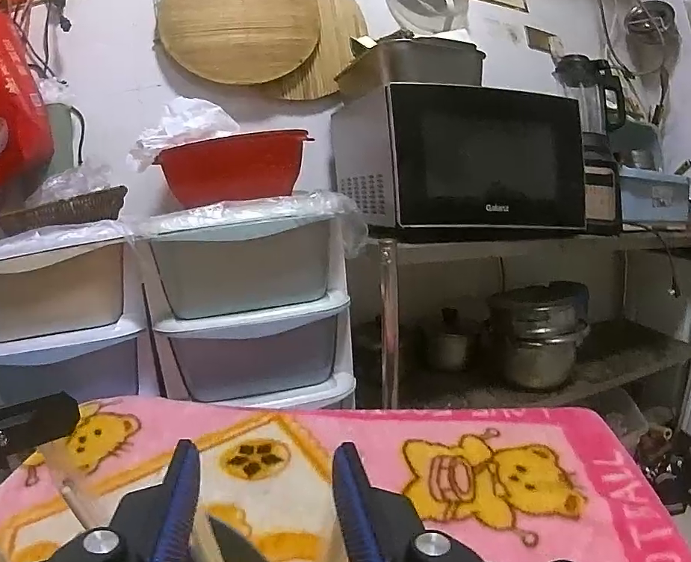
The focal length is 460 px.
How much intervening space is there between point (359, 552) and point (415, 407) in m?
0.893

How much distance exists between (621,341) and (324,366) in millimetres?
1045

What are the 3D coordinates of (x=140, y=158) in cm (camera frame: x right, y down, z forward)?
(-37.9, -24.5, 79.5)

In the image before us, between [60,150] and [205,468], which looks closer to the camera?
[205,468]

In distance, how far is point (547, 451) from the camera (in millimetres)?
508

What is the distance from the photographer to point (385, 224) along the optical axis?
0.839 metres

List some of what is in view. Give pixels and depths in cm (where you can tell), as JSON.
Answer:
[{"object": "microwave", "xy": [479, 158], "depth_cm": 78.1}, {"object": "pink blanket", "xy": [659, 525]}, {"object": "red bowl", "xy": [233, 170], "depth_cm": 72.8}]

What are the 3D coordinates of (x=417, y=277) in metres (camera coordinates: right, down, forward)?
(0.195, -0.012, 1.225)

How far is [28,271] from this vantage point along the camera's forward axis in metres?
0.623

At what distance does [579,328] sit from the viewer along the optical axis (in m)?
0.940

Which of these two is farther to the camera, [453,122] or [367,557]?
[453,122]

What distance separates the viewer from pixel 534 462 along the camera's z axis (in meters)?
0.487

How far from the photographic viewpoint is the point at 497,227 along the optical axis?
2.631 ft

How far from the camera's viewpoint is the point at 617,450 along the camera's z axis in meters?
0.487

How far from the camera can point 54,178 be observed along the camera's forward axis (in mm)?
696

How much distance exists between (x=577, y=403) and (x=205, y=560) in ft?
3.563

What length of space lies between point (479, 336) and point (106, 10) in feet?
3.986

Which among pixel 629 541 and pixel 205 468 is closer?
pixel 629 541
